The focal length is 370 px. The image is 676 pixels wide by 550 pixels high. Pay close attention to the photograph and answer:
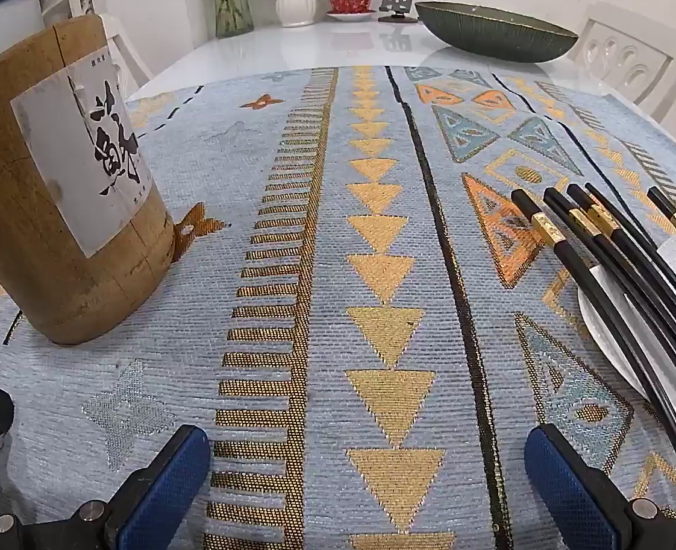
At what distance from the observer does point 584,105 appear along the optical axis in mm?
348

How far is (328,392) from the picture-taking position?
0.397 ft

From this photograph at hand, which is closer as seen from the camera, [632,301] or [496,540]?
[496,540]

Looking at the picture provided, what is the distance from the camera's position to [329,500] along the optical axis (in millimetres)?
95

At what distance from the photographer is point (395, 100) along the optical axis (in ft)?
1.038

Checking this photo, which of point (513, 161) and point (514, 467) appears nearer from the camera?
point (514, 467)

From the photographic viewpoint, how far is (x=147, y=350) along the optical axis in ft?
0.451

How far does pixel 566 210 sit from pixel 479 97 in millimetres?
215

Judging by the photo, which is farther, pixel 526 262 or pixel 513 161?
pixel 513 161

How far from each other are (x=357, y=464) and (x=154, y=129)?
358mm

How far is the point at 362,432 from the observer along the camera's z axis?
111 mm

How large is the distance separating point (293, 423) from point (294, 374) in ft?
0.062

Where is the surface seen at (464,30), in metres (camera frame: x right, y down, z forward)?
(0.173, -0.366, 0.434)

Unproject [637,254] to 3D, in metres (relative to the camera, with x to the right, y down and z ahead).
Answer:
(0.147, -0.016, 0.139)

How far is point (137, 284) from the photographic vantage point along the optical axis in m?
0.154

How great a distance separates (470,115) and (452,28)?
0.295m

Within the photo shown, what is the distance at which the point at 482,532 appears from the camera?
3.30 inches

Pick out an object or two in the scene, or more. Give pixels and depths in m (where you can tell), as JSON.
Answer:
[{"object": "patterned cloth", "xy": [391, 271], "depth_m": 0.158}, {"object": "wooden holder", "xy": [41, 186]}, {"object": "black chopsticks", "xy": [656, 319], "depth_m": 0.117}, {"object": "desk", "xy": [300, 47], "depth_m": 0.545}]
